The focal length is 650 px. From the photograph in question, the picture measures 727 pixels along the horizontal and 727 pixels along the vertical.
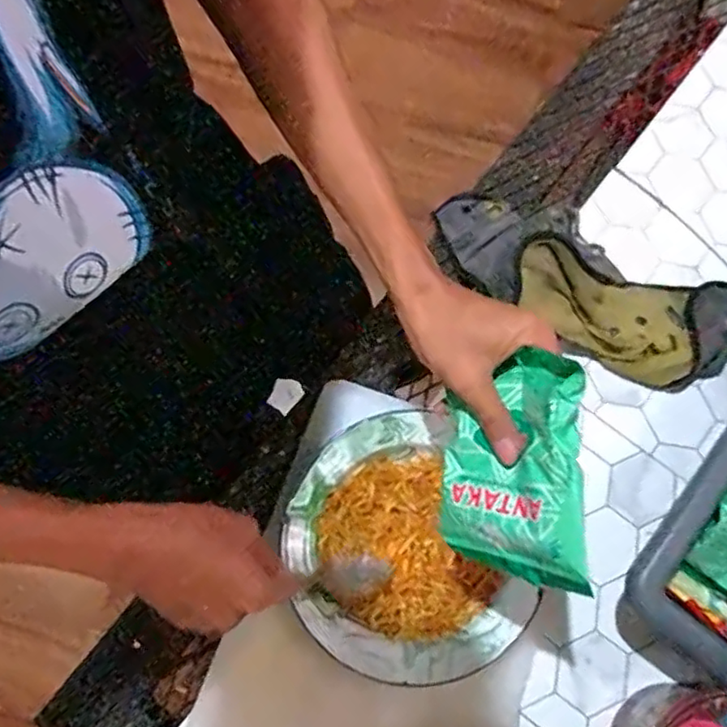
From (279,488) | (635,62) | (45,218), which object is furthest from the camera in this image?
(635,62)

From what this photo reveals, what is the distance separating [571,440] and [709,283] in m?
0.357

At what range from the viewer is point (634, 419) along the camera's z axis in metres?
0.579

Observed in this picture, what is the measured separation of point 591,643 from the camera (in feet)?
1.724

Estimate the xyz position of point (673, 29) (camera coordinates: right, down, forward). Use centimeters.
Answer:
(34.7, -37.1, 72.1)

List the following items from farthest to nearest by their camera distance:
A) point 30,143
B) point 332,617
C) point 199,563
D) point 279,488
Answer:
point 279,488
point 332,617
point 199,563
point 30,143

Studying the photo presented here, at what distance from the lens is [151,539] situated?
1.309 ft

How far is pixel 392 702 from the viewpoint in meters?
0.521

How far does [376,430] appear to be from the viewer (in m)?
0.553

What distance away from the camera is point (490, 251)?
0.614 meters

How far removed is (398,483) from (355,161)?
0.906 ft

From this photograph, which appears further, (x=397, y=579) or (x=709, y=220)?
(x=709, y=220)

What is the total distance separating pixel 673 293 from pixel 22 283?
21.09 inches

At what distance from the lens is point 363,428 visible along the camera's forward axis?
552 millimetres

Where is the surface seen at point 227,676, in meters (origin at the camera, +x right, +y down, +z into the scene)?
(-0.114, 0.265, 0.538)

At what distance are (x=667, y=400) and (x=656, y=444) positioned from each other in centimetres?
4.3

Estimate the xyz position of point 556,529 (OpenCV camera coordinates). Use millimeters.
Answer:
(108, 93, 351)

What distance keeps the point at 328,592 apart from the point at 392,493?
0.096 meters

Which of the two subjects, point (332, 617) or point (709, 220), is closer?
point (332, 617)

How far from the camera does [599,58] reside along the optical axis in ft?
2.300

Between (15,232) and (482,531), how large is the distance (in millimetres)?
294

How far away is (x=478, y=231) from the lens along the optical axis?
0.623 m

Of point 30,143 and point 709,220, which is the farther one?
point 709,220
